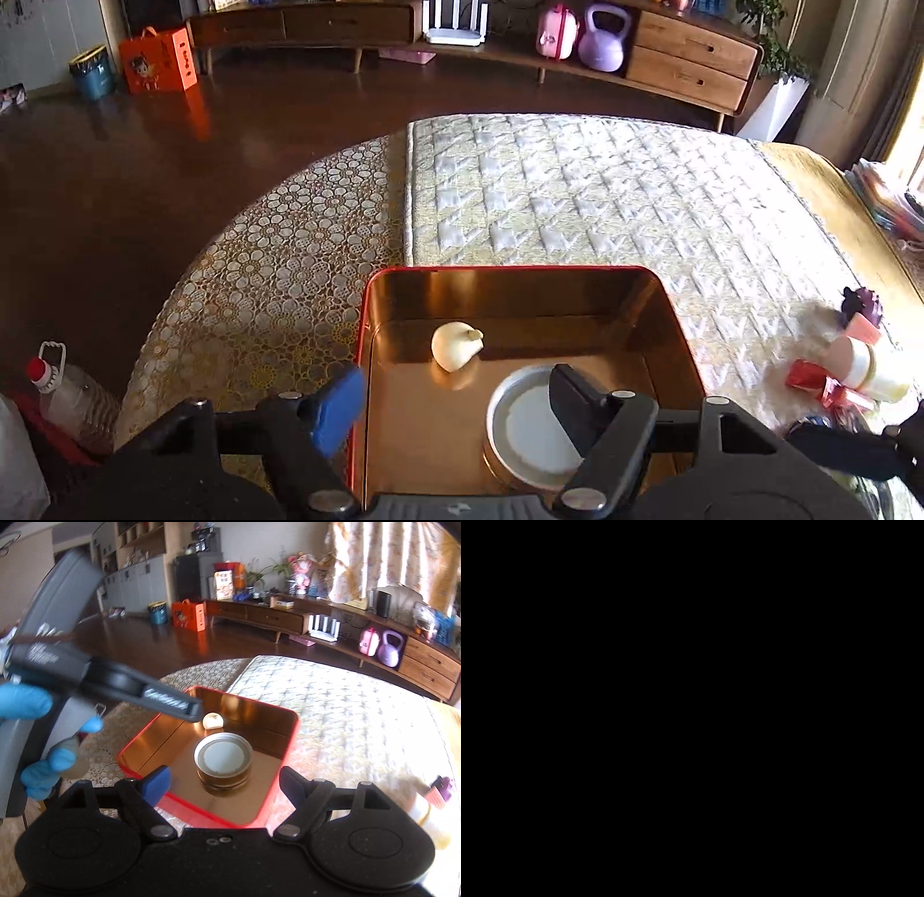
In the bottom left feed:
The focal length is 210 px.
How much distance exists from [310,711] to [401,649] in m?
1.393

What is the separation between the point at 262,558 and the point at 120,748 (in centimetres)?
222.5

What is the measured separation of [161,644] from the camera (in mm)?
2040

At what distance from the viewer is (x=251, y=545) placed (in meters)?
1.680

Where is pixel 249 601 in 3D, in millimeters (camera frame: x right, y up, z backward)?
(226, 1127, -1835)

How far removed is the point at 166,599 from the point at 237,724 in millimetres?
2819

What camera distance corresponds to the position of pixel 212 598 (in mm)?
2080

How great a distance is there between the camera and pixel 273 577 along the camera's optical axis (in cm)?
175.5

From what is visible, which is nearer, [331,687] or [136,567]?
[331,687]

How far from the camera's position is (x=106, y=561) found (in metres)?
3.102

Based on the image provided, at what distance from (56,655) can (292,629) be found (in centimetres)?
185.0

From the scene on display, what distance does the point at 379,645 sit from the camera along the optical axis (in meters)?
1.255

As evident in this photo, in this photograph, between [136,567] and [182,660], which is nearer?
[182,660]

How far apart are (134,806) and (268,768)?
24.7 centimetres

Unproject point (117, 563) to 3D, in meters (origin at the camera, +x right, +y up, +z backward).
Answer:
(-2.070, 2.963, -2.883)

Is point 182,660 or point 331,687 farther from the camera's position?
point 182,660

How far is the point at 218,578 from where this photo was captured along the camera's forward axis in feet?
6.166

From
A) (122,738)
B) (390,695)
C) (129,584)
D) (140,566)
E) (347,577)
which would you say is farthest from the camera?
(129,584)

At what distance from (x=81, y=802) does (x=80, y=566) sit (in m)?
0.127

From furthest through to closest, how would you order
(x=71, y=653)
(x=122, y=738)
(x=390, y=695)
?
(x=390, y=695), (x=122, y=738), (x=71, y=653)

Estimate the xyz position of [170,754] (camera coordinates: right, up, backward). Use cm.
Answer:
(-8.6, -5.2, -31.9)

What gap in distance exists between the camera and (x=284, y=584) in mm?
1657

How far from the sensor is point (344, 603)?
138.8cm
